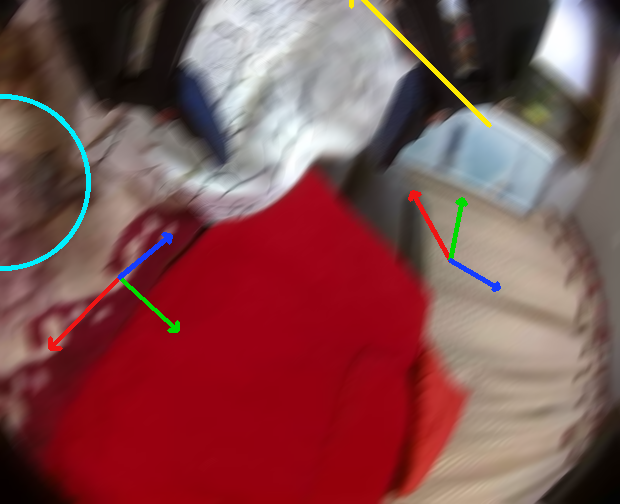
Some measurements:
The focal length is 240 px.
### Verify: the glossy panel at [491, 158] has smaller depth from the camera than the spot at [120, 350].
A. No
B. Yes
A. No

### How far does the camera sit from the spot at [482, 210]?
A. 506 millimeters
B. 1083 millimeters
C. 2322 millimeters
B. 1083 millimeters

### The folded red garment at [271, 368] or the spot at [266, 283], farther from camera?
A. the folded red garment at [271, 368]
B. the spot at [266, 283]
B. the spot at [266, 283]

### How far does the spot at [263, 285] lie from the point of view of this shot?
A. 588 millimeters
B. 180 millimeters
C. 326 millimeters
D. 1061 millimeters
C. 326 millimeters

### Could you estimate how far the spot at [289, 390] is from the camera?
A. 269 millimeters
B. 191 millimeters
A. 269 millimeters

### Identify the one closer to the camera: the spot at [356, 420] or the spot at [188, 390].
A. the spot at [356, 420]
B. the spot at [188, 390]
B. the spot at [188, 390]

